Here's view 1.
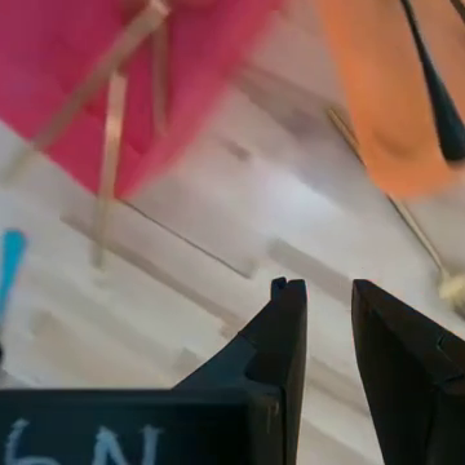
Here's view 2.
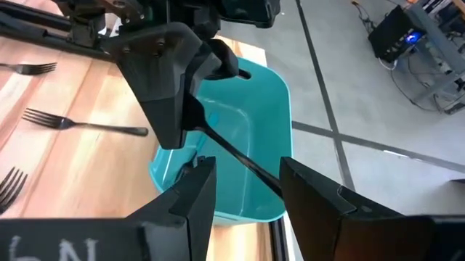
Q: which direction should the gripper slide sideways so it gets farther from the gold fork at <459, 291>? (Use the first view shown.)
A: Left
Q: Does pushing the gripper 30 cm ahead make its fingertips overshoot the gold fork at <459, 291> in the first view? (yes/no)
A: Yes
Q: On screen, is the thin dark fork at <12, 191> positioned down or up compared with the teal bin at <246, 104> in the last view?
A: Down
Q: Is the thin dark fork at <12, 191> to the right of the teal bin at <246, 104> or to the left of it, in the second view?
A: Left
